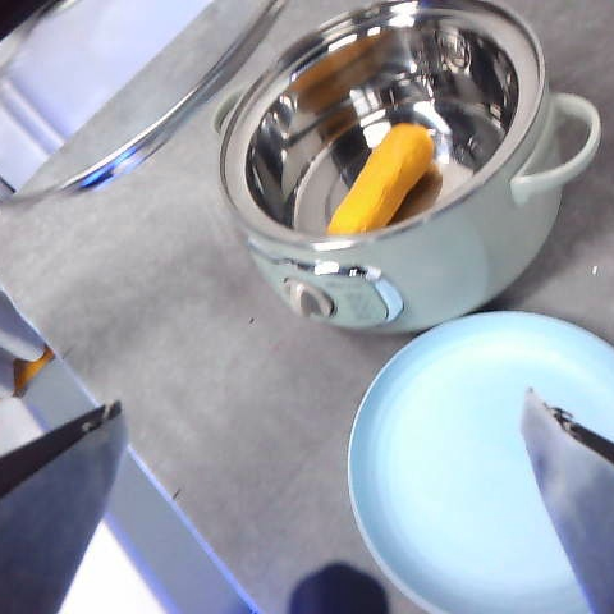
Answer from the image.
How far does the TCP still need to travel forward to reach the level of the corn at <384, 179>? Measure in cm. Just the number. 32.4
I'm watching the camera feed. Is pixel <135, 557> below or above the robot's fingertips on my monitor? below
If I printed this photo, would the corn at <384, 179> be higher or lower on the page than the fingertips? higher
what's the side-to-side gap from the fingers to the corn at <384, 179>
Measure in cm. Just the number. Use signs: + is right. +4.2
